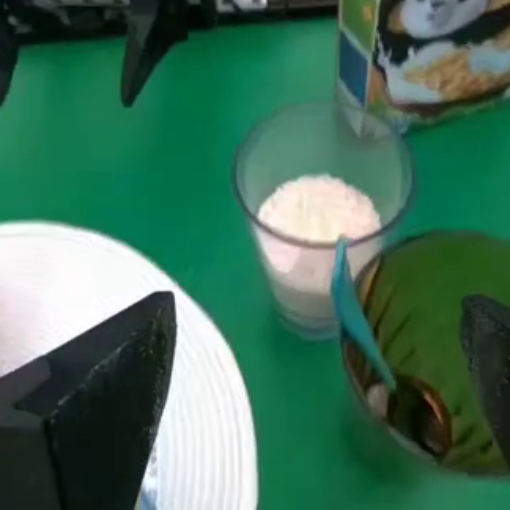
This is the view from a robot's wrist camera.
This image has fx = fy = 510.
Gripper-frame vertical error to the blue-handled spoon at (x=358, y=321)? down 4.3 cm
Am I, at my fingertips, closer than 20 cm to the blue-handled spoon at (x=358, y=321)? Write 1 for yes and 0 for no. 1
